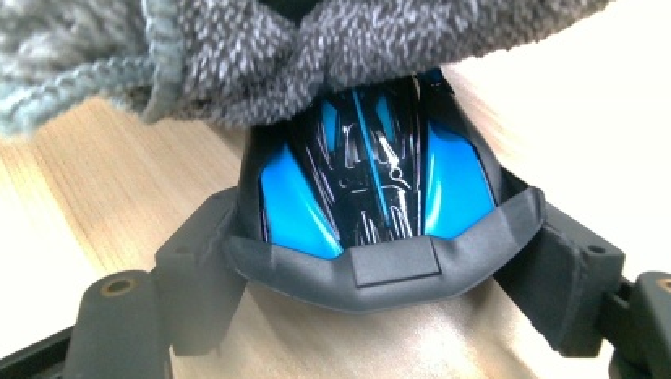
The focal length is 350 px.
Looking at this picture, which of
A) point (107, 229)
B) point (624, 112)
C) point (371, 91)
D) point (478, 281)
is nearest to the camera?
point (478, 281)

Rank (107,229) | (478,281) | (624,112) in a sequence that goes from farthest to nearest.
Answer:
(624,112) → (107,229) → (478,281)

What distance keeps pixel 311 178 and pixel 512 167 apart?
0.080m

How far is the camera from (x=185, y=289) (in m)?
0.063

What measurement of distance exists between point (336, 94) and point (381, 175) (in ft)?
0.072

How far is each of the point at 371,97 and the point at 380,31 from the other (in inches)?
0.55

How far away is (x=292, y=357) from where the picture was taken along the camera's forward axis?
0.092m

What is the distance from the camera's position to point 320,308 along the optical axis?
9.8 centimetres

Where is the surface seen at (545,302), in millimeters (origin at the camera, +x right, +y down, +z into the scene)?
(42, 22, 69)

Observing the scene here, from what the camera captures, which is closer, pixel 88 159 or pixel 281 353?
pixel 281 353

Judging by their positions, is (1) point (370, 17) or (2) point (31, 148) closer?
(1) point (370, 17)

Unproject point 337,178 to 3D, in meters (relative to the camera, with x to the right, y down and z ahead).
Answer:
(0.001, -0.002, 0.073)

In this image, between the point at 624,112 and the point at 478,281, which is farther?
the point at 624,112

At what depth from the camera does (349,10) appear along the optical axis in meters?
0.075

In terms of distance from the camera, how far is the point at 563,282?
0.064 meters

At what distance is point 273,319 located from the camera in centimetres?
9.7

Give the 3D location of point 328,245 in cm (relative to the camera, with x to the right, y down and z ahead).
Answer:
(-0.1, 1.0, 6.6)

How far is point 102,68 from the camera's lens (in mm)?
58

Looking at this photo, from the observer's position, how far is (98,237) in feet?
0.361

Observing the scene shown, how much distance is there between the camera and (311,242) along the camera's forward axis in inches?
2.63

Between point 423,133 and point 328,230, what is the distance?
0.031m

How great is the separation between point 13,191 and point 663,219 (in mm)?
212

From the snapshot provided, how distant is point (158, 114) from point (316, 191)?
3.5 cm
